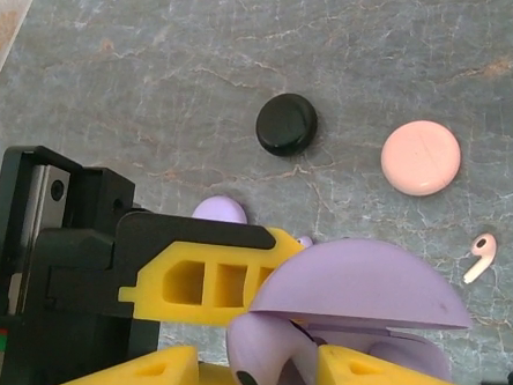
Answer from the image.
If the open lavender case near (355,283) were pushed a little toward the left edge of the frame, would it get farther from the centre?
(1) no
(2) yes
1
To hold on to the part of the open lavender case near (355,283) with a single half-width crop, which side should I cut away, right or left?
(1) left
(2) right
1
